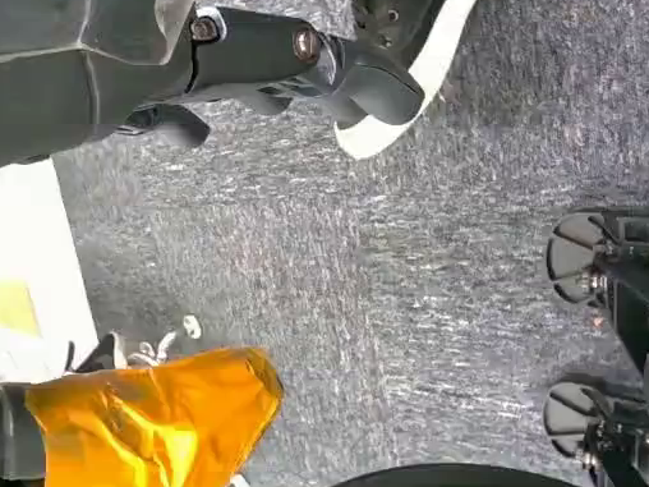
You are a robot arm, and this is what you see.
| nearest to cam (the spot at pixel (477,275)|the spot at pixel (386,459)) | spot at pixel (477,275) |
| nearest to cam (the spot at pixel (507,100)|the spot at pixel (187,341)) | spot at pixel (507,100) |
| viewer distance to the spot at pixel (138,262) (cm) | 97.8 |
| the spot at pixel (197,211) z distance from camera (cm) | 88.6 |
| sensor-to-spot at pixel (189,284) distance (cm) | 92.6 |
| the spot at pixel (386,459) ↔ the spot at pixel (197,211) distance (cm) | 47.0 |
